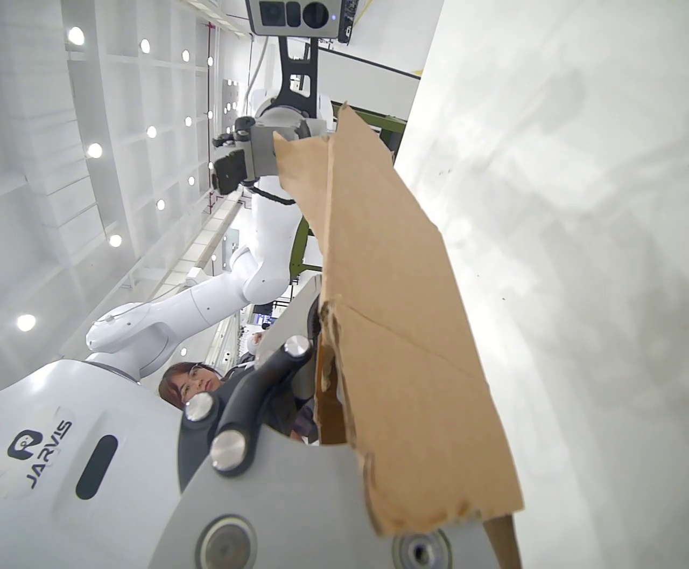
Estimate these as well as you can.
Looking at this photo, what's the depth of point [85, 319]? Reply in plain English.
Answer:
As far as I can tell, point [85, 319] is 4.17 metres from the camera.
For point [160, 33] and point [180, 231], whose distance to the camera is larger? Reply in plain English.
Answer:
Of the pair point [160, 33] and point [180, 231], the one farther out is point [180, 231].
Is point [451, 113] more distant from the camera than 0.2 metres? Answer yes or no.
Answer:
Yes
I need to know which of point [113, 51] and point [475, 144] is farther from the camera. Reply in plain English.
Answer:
Of point [113, 51] and point [475, 144], the one with the larger depth is point [113, 51].
